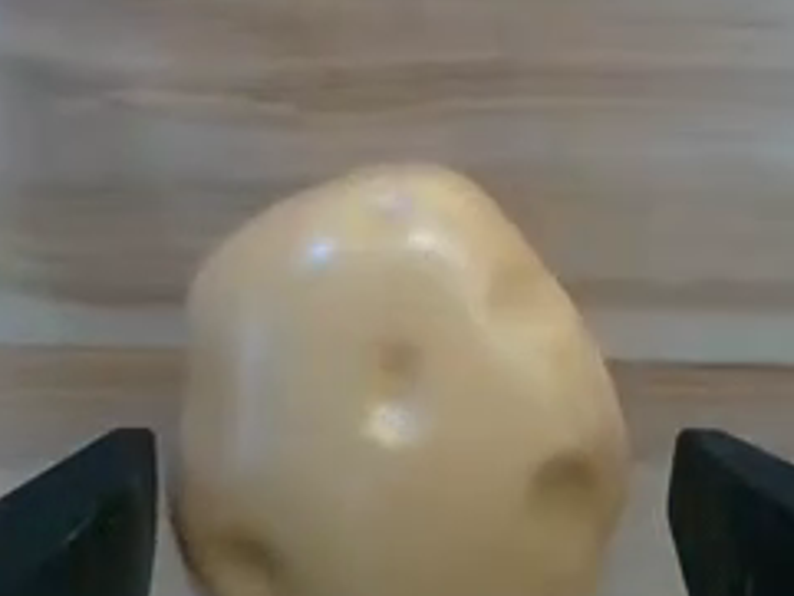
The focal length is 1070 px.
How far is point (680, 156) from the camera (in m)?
0.116
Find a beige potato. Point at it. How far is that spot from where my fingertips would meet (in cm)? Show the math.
Where the fingertips would meet: pixel (440, 486), depth ≈ 11.0 cm
Beige potato: pixel (403, 426), depth ≈ 10.2 cm
Ahead = object depth − fingertip depth = 10.2 − 11.0 = -0.8 cm
Right of the fingertips ≈ -0.4 cm
Down from the fingertips ≈ -0.7 cm
Straight-line distance = √(ahead² + right² + down²) = √((-0.8)² + (-0.4)² + (-0.7)²) = 1.1 cm
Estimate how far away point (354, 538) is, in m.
0.104
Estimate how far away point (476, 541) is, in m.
0.104
